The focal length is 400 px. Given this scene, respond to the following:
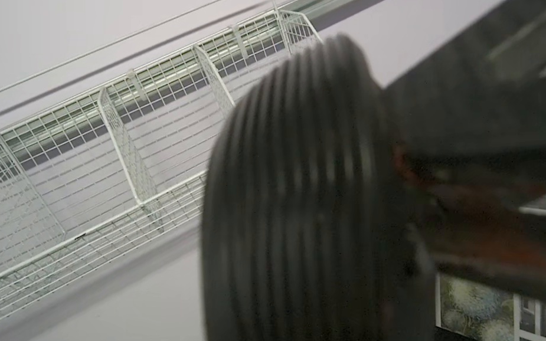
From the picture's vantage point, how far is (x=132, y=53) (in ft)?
1.511

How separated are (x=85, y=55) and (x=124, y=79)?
4.8cm

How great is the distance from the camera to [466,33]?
6.0 cm

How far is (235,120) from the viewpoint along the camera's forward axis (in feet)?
0.221

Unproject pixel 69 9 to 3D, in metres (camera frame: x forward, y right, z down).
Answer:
(0.440, -0.222, -0.167)

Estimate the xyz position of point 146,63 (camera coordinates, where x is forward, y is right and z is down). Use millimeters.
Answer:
(463, -145, -117)

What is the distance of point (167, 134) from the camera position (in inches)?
19.94

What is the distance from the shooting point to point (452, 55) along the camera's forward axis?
61mm

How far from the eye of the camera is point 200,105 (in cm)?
50.7

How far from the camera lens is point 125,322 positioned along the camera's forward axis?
57.1 cm

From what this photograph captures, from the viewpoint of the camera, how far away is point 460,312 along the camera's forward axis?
0.445 meters

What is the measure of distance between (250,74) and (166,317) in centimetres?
33.7

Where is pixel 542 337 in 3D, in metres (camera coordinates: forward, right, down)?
(0.383, 0.263, 0.151)

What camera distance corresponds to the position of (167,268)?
568 mm

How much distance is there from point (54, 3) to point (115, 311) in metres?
0.369

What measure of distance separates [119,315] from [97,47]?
1.087ft

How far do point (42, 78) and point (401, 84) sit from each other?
0.480 meters

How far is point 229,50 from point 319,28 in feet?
0.433
